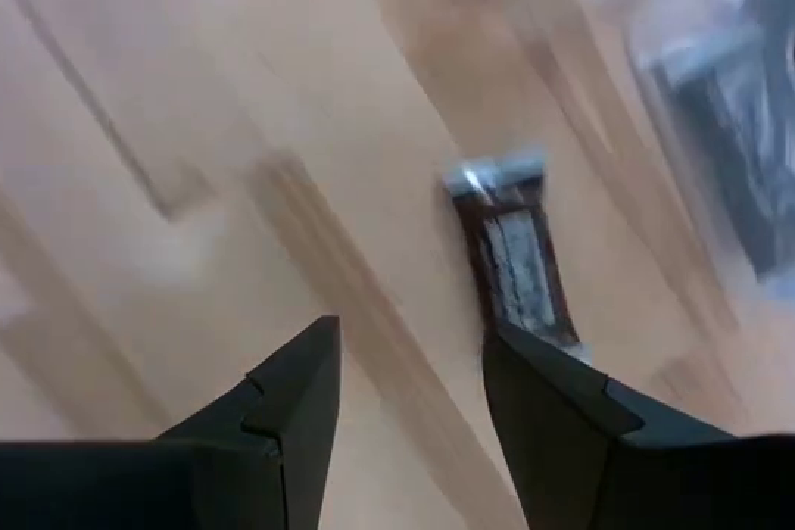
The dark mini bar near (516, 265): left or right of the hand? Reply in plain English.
Compared with the jaws, the dark mini bar near (516, 265) is off to the right.
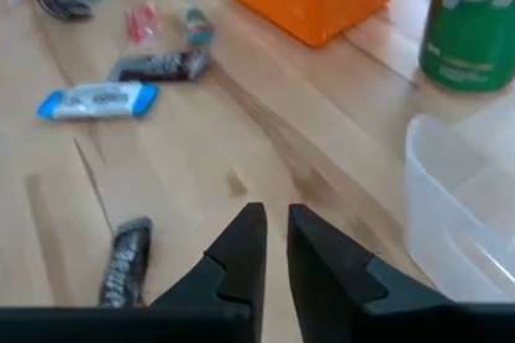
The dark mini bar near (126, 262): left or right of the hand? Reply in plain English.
Compared with the jaws, the dark mini bar near (126, 262) is off to the left.
